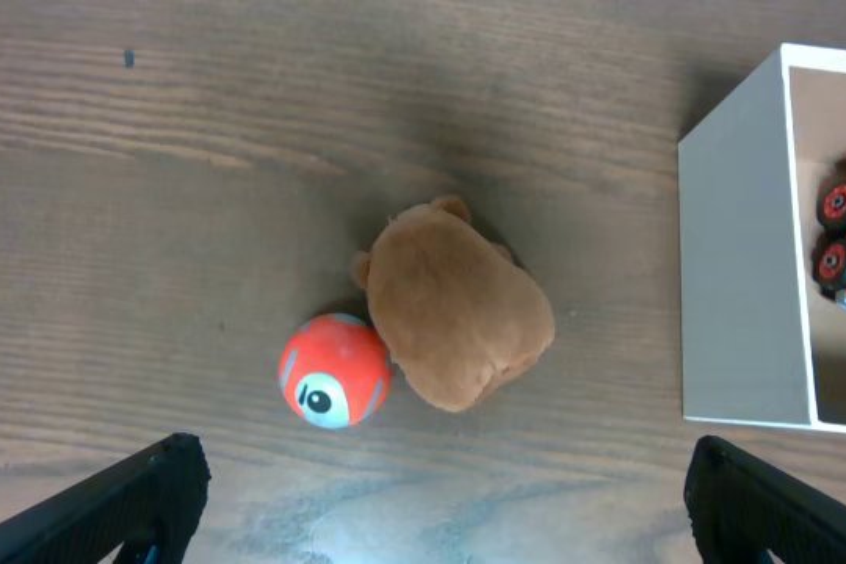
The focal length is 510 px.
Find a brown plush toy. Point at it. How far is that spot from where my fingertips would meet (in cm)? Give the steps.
Where the fingertips would meet: at (434, 463), depth ≈ 9.5 cm
Brown plush toy: at (461, 314), depth ≈ 22.7 cm
Forward = object depth − fingertip depth = 22.7 − 9.5 = 13.2 cm
Right of the fingertips ≈ 1.1 cm
Down from the fingertips ≈ -2.0 cm
Distance = √(forward² + right² + down²) = √(13.2² + 1.1² + (-2.0)²) = 13.4 cm
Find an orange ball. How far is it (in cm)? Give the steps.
Position in the image: (332, 362)
Opposite edges: (303, 325), (365, 418)
Size in pixels = √((365 − 303)² + (418 − 325)²) = 112 px
Physical size ≈ 5.7 cm
Distance = focal length × physical size / size in pixels = 510 × 5.7 / 112 = 26.0 cm
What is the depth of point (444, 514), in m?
0.287
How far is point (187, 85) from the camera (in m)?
0.337
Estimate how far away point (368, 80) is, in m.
0.346
